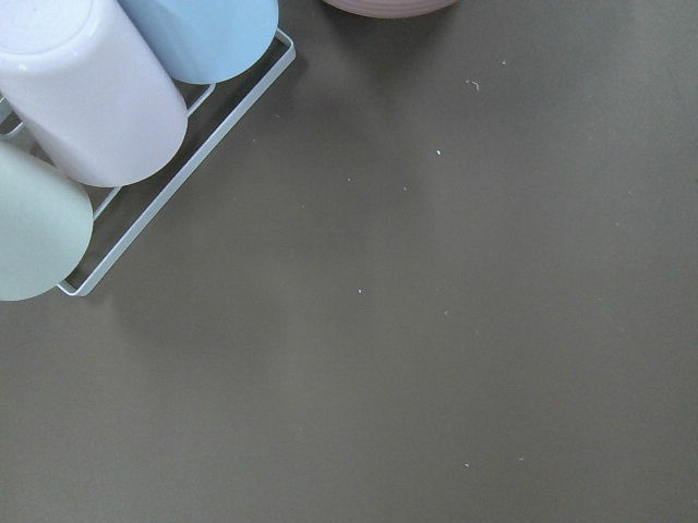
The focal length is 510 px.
the spot at (x=242, y=283) camera depth:
35 centimetres
3D distance between the spot at (x=2, y=391) and the spot at (x=670, y=209):
47 centimetres
the spot at (x=326, y=316) depth (from camera):
34 centimetres
dist the spot at (x=241, y=287) to the spot at (x=644, y=160):
29 centimetres
